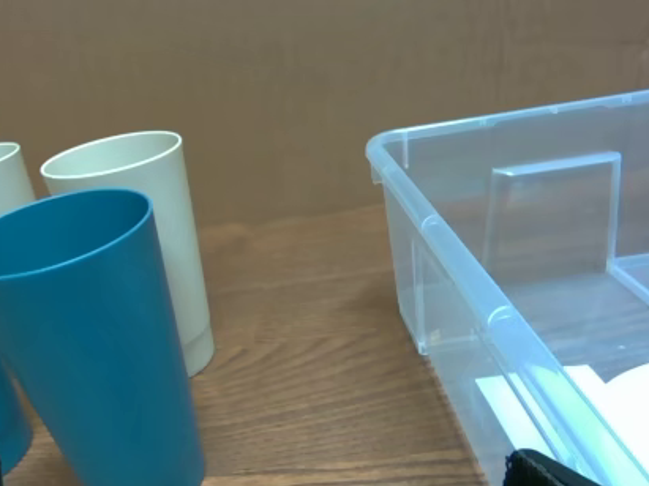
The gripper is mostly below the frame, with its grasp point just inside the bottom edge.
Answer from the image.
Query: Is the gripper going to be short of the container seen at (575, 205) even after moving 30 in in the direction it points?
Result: No
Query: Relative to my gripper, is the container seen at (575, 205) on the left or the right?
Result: Right
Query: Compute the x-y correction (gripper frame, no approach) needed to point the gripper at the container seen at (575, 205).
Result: Right: 9.9 in, down: 1.8 in
